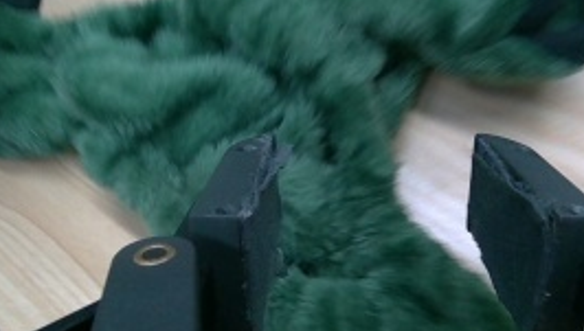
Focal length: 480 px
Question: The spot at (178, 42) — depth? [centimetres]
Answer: 17.3cm

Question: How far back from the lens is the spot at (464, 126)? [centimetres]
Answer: 14.6cm

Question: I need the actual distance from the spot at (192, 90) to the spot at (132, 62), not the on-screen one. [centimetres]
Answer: 2.8cm

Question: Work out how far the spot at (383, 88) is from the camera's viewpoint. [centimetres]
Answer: 15.2cm

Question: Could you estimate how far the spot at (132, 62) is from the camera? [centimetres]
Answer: 16.5cm

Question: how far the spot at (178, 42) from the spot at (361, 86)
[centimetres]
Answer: 7.3cm

